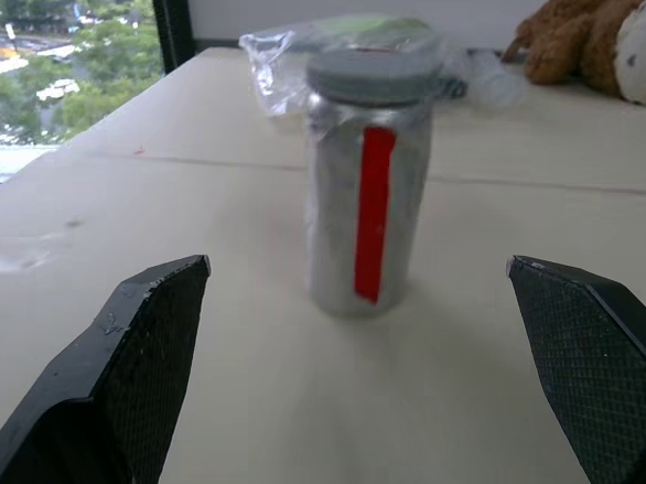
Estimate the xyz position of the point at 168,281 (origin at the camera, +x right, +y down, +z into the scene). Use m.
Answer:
(-0.028, 0.007, 0.078)

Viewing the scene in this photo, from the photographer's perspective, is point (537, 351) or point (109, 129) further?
point (109, 129)

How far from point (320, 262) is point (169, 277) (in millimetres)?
103

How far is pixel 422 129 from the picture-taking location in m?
0.15

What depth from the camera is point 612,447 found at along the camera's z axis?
0.216 ft

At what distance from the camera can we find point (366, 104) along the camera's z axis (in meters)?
0.14

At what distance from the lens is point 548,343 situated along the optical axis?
0.08m

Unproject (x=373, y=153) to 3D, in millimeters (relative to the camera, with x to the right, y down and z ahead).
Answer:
(17, -30, 146)

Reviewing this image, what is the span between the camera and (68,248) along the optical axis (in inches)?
8.83

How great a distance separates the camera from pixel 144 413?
66 mm

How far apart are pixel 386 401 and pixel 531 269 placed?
7.8cm

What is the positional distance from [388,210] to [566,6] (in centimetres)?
48.9

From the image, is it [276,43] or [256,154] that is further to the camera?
[276,43]

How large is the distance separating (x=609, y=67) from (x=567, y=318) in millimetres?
475

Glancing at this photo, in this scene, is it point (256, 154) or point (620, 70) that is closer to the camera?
point (256, 154)

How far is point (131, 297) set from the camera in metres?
0.07

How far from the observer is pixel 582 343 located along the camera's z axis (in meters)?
0.07

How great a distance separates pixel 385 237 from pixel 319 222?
0.03 meters

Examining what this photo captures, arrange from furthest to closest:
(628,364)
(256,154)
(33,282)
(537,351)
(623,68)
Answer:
(623,68) → (256,154) → (33,282) → (537,351) → (628,364)

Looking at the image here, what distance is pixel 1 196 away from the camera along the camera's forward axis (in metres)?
0.27

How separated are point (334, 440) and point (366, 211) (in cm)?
7.8

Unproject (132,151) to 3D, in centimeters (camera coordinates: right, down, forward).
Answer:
(-14.3, -6.8, 32.3)

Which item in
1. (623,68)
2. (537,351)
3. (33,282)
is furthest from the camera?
(623,68)
